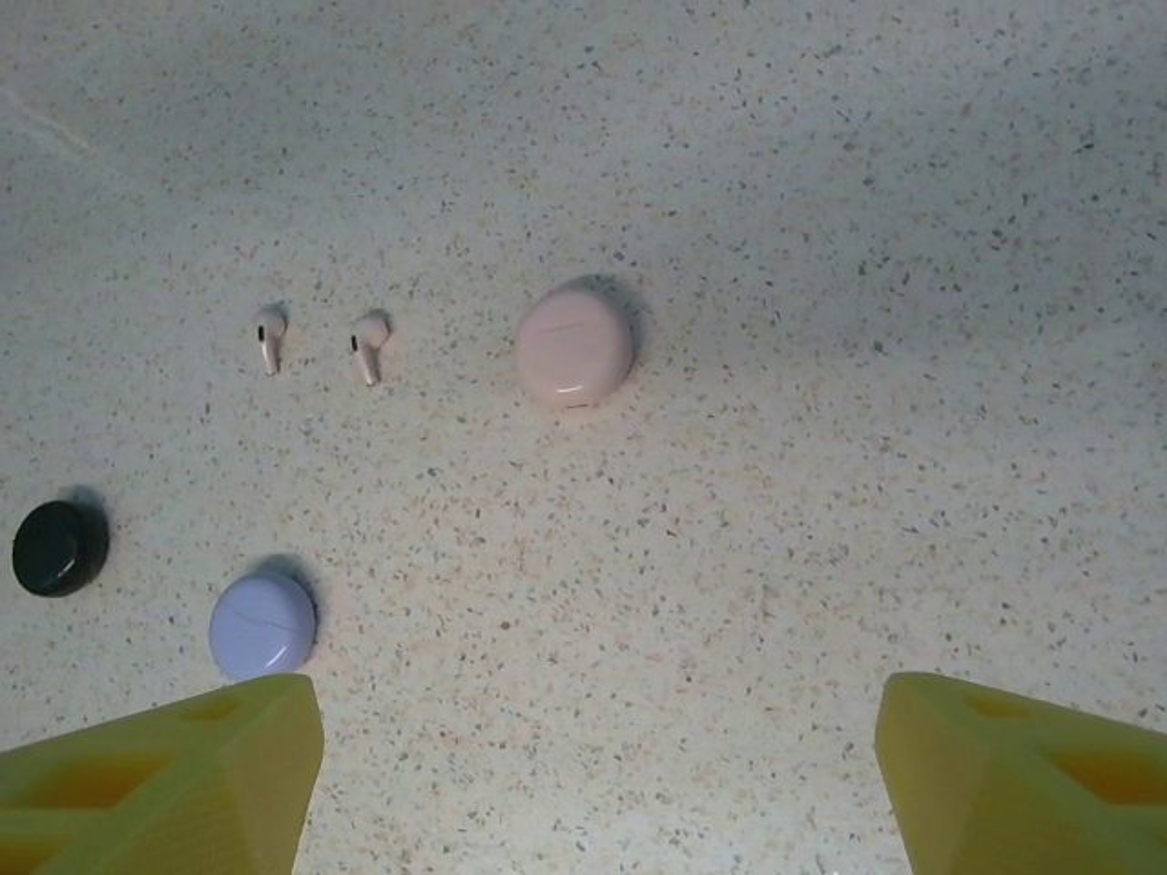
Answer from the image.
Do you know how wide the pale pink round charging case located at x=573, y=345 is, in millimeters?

47 millimeters

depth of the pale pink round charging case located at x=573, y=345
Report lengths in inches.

11.1 inches

